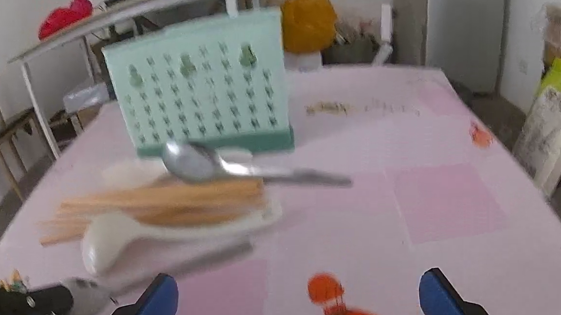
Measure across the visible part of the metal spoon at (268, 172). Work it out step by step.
Actual span ≈ 17.9 cm
Opposite edges: (162, 159), (351, 183)
Apparent span = sqrt((351 - 162)^2 + (183 - 159)^2) = 191 px
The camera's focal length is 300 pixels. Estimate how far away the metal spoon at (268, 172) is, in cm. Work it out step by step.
Depth = focal length * actual span / apparent span = 300 * 17.9 / 191 = 28.1 cm
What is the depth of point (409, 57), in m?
1.74
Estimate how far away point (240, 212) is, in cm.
24.9
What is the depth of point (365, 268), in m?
0.19
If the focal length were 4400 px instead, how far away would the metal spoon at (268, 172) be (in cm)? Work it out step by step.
Depth = focal length * actual span / apparent span = 4400 * 17.9 / 191 = 412.4 cm
